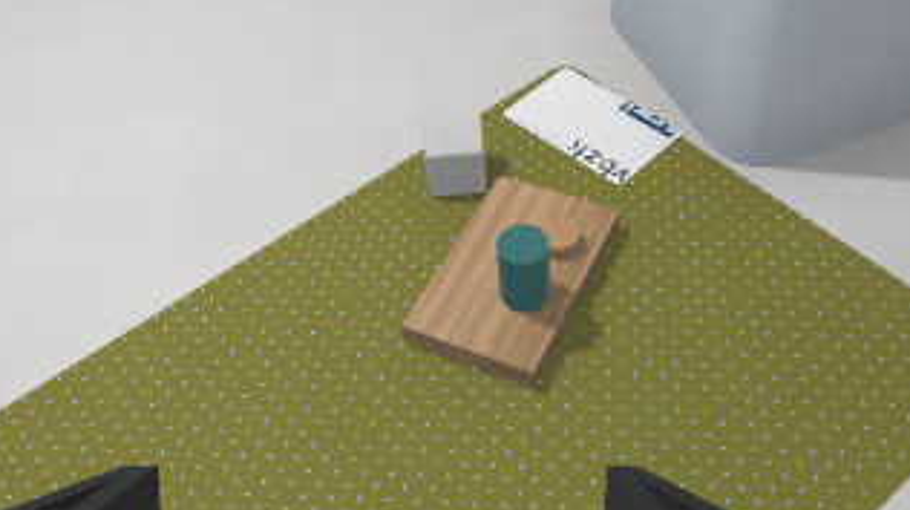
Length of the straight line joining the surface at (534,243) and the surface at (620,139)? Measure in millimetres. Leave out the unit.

131

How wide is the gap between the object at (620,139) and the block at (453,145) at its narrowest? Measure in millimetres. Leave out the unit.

29

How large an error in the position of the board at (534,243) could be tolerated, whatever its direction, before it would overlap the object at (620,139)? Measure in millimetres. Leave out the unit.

27

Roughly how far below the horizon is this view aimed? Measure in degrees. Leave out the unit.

49

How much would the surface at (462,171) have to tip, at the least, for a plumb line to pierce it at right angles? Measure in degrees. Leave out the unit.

90

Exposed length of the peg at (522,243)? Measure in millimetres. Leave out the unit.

34

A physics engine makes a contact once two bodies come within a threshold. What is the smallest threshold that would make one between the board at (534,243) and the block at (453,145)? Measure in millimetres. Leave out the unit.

6

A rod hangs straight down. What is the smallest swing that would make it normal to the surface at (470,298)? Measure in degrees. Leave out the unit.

0

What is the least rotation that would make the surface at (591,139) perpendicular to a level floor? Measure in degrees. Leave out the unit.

90

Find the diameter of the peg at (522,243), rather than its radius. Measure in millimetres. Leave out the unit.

23

